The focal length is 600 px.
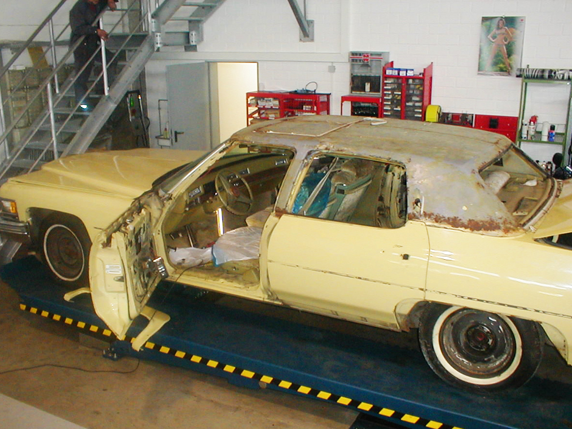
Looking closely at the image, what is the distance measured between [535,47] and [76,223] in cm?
606

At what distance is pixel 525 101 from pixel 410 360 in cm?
516

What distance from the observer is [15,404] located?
3882mm

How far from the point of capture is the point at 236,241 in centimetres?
459

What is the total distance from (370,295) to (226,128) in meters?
7.51

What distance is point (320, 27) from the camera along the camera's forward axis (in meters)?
9.10

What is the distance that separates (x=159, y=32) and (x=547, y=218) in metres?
6.10

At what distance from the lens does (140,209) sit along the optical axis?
426cm

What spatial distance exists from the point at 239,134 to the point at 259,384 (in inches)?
68.8

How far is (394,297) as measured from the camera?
360 cm

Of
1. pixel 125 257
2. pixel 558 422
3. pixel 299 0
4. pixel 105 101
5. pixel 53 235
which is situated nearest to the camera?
pixel 558 422

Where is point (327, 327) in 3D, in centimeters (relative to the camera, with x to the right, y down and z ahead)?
(32, 88, 466)

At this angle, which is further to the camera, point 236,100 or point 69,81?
point 236,100

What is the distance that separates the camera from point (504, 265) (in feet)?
10.9

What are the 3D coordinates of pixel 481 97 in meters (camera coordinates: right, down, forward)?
(2.66, -1.60, 8.13)

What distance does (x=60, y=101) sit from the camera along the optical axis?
27.8 ft

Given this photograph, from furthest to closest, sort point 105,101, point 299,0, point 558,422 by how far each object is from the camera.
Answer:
point 299,0 > point 105,101 > point 558,422

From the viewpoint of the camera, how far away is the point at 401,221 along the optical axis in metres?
3.95

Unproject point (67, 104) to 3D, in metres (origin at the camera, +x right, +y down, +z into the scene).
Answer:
(-3.12, -1.57, 8.50)

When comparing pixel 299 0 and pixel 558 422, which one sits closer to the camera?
pixel 558 422

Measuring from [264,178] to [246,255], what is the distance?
1.24 meters

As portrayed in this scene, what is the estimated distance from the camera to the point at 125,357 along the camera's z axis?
4.85m

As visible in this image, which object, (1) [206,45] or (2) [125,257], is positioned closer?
(2) [125,257]
